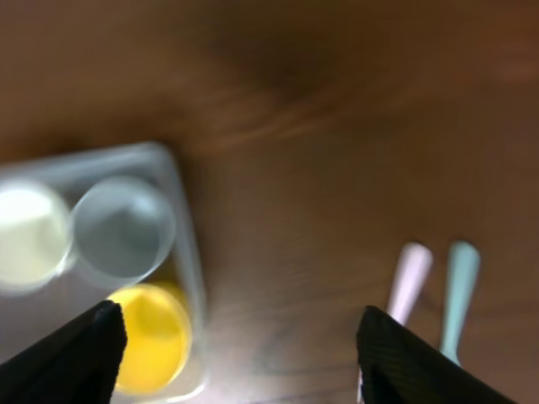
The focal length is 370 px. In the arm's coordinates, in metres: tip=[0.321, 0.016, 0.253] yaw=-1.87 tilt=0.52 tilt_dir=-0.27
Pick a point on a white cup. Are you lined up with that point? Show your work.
White cup: at (122, 214)
Going straight down, the gripper lands at: (241, 261)
Gap right in the picture ≈ -0.097 m
Gap up in the picture ≈ 0.042 m
Picture right, in the arm's axes = (cos(yaw), sin(yaw)) = (cos(-1.87), sin(-1.87)) = (-0.295, -0.956)
Picture up, in the arm's axes = (-sin(yaw), cos(yaw)) = (0.956, -0.295)
Move = gap right × picture right + gap up × picture up = -0.097 × (-0.295, -0.956) + 0.042 × (0.956, -0.295) = (0.069, 0.080) m
Goal = tip + move = (0.321, 0.016) + (0.069, 0.080) = (0.390, 0.096) m
Length of the move = √(0.069² + 0.080²) = 0.106 m
Lined up (within 0.02 m)? 0.106 ≥ 0.02, so no
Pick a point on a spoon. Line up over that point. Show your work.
Spoon: at (414, 258)
Going straight down, the gripper lands at: (241, 261)
Gap right in the picture ≈ 0.166 m
Gap up in the picture ≈ 0.004 m
Picture right, in the arm's axes = (cos(yaw), sin(yaw)) = (cos(-1.87), sin(-1.87)) = (-0.295, -0.956)
Picture up, in the arm's axes = (-sin(yaw), cos(yaw)) = (0.956, -0.295)
Move = gap right × picture right + gap up × picture up = 0.166 × (-0.295, -0.956) + 0.004 × (0.956, -0.295) = (-0.045, -0.160) m
Goal = tip + move = (0.321, 0.016) + (-0.045, -0.160) = (0.276, -0.144) m
Length of the move = √((-0.045)² + (-0.160)²) = 0.166 m
Already lined up (within 0.02 m)? 0.166 ≥ 0.02, so no
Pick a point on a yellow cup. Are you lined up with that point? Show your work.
Yellow cup: at (157, 326)
Going straight down, the gripper lands at: (241, 261)
Gap right in the picture ≈ -0.076 m
Gap up in the picture ≈ -0.057 m
Picture right, in the arm's axes = (cos(yaw), sin(yaw)) = (cos(-1.87), sin(-1.87)) = (-0.295, -0.956)
Picture up, in the arm's axes = (-sin(yaw), cos(yaw)) = (0.956, -0.295)
Move = gap right × picture right + gap up × picture up = -0.076 × (-0.295, -0.956) + (-0.057) × (0.956, -0.295) = (-0.032, 0.089) m
Goal = tip + move = (0.321, 0.016) + (-0.032, 0.089) = (0.289, 0.105) m
Length of the move = √((-0.032)² + 0.089²) = 0.095 m
Lined up (within 0.02 m)? 0.095 ≥ 0.02, so no
